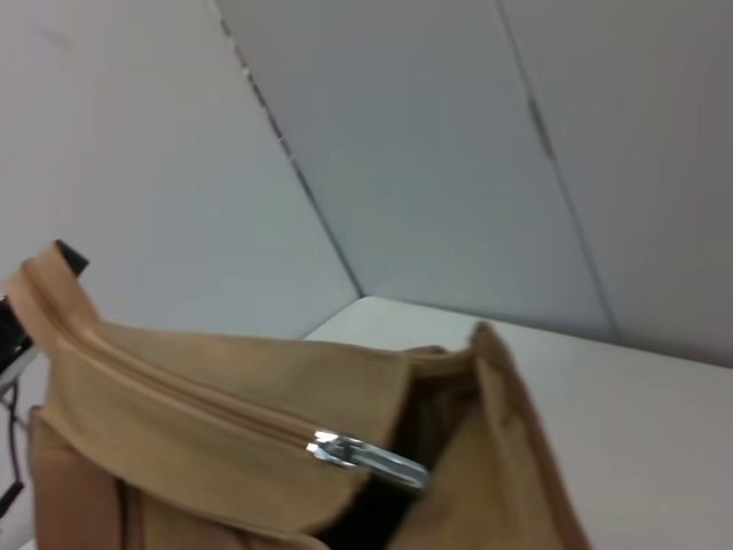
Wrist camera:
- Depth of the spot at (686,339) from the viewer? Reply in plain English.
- The spot at (686,339) is at a depth of 51.5 centimetres.
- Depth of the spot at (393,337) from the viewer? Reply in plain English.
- The spot at (393,337) is at a depth of 75.6 centimetres.
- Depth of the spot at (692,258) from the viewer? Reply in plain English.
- The spot at (692,258) is at a depth of 47.0 centimetres.
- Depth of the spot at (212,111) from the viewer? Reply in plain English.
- The spot at (212,111) is at a depth of 79.5 centimetres.
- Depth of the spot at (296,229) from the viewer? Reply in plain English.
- The spot at (296,229) is at a depth of 85.7 centimetres.
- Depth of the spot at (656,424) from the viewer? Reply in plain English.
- The spot at (656,424) is at a depth of 46.9 centimetres.
